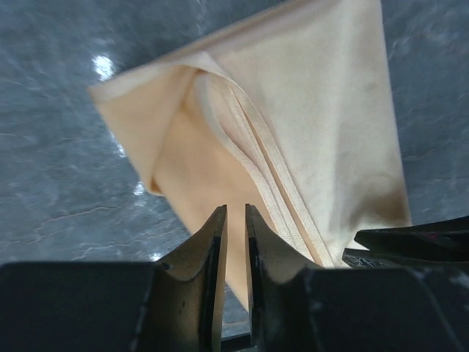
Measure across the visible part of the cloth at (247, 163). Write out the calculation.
Actual size ≈ 16.8 cm
Opposite edges: (168, 198), (391, 100)
Apparent size = sqrt((391 - 168)^2 + (198 - 100)^2) = 244 px
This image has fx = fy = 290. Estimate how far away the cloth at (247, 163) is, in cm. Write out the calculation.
Depth = focal length * actual size / apparent size = 290 * 16.8 / 244 = 20.0 cm
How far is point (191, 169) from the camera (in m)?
0.185
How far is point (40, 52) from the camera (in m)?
0.152
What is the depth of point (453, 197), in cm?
25.2
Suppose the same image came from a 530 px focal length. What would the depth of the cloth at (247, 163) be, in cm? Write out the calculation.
Depth = focal length * actual size / apparent size = 530 * 16.8 / 244 = 36.5 cm
